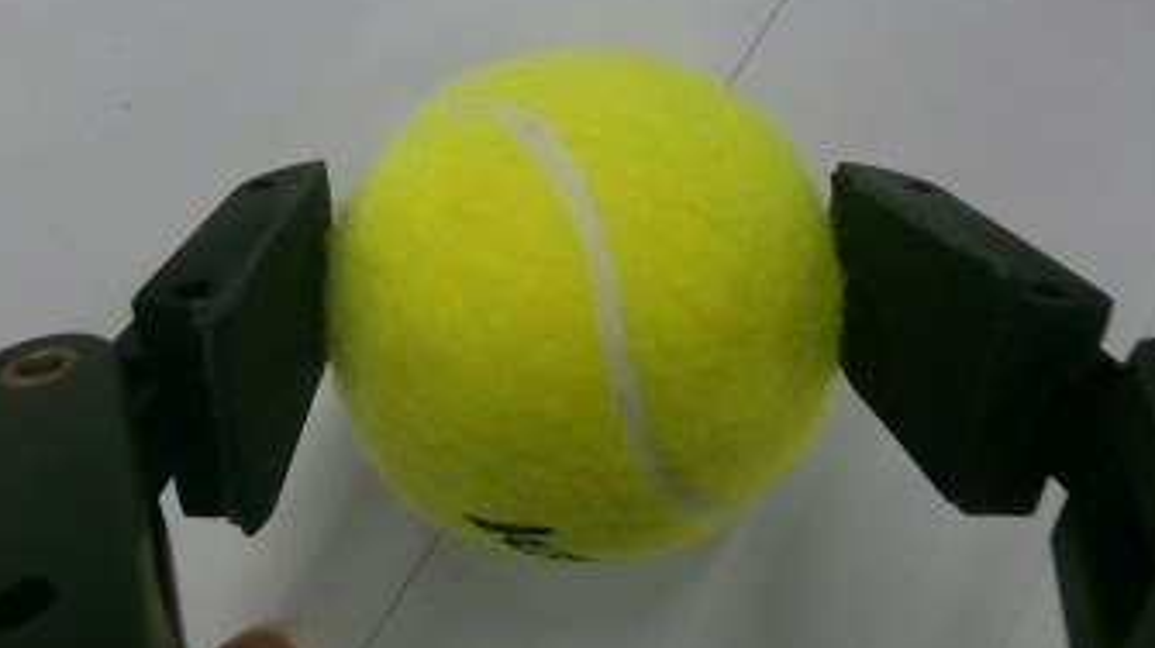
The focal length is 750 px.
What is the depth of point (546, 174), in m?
0.066
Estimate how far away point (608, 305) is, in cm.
6.3
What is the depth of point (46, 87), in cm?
13.6
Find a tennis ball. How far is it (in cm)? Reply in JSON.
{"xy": [584, 274], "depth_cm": 6.3}
